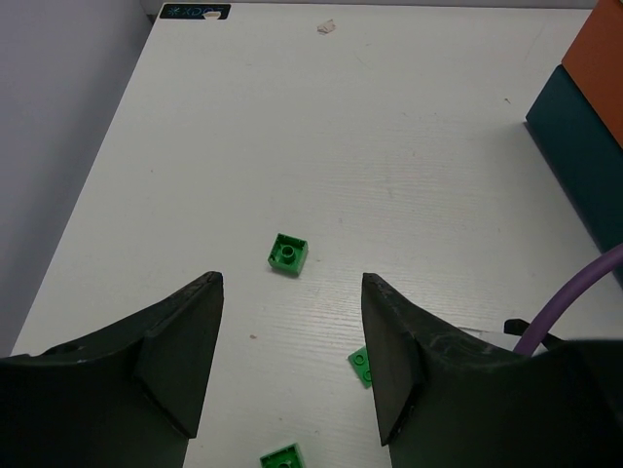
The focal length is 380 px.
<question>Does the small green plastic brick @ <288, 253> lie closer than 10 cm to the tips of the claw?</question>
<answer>no</answer>
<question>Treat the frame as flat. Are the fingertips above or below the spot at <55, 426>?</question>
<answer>above</answer>
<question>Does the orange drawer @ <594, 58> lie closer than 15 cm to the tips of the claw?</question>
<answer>no</answer>
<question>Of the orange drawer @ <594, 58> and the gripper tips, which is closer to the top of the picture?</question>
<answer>the orange drawer @ <594, 58></answer>
